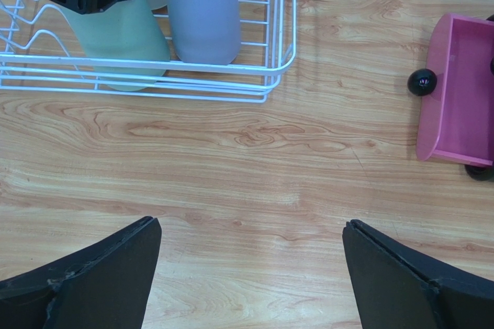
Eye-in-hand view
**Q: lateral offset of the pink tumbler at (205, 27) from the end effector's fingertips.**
44 mm left

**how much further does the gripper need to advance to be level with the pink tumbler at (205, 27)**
241 mm

